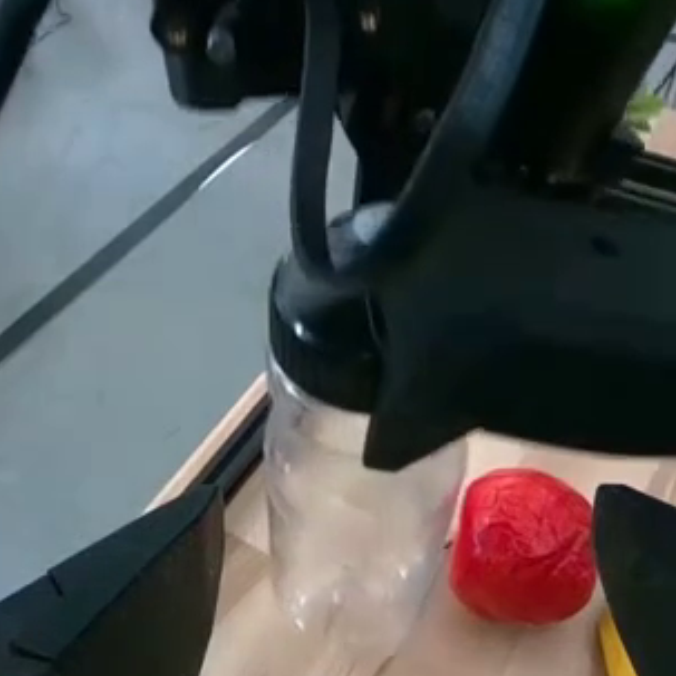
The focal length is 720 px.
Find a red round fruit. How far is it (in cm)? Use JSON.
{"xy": [523, 556], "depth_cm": 33.7}
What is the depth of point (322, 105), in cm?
14.3
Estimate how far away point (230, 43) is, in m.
0.14
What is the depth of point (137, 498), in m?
1.44
